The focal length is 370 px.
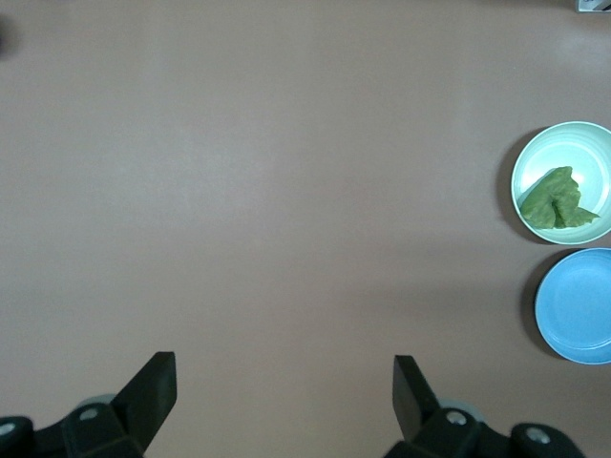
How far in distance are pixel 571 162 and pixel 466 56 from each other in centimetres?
24.8

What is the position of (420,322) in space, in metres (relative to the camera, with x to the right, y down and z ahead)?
(0.193, 0.155, 0.638)

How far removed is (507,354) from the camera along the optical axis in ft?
2.101

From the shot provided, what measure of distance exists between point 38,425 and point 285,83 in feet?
2.428

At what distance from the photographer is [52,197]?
0.628 meters

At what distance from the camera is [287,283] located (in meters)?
0.635

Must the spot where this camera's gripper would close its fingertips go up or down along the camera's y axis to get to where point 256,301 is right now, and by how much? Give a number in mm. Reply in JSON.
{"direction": "down", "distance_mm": 56}

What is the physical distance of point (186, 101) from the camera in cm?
61.5

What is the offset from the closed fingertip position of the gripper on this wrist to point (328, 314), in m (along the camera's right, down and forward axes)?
(0.045, 0.078, 0.474)

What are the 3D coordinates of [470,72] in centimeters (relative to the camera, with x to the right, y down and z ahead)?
(26.8, -26.6, 60.8)

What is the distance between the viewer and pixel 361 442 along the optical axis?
25.66 inches

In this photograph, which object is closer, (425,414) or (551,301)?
(425,414)

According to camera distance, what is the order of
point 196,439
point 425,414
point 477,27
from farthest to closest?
point 196,439 > point 477,27 > point 425,414

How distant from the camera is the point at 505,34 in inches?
23.76

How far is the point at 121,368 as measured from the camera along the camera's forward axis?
0.647 m

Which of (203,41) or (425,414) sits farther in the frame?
(203,41)

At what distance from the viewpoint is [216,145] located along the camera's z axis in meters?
0.620

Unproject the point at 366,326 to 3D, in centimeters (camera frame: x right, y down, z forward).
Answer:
(9.9, 16.2, 63.9)

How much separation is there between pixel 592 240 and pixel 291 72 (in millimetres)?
587

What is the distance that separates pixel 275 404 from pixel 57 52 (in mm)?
703

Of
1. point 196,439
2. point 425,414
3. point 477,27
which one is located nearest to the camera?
point 425,414

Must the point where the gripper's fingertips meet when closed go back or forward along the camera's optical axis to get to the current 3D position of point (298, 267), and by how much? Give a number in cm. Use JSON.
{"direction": "forward", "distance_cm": 46.8}

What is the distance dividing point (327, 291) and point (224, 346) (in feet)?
0.670

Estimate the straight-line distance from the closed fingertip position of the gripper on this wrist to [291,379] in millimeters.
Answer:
520

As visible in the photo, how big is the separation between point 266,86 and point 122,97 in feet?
0.797

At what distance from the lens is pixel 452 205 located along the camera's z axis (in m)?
0.624
